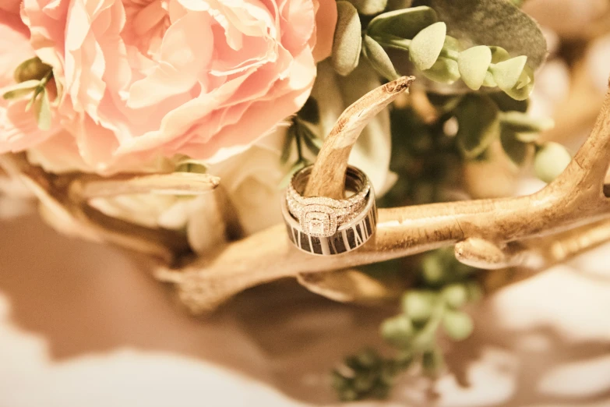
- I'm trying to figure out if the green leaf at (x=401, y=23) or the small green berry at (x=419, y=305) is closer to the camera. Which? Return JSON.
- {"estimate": "green leaf"}
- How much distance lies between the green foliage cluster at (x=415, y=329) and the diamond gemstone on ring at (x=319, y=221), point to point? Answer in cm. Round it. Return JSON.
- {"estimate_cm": 6}
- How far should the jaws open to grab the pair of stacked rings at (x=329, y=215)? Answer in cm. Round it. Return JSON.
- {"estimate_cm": 2}
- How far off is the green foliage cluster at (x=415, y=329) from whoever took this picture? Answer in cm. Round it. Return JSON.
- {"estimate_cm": 23}
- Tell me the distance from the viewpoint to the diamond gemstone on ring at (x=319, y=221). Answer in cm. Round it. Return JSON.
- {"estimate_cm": 18}
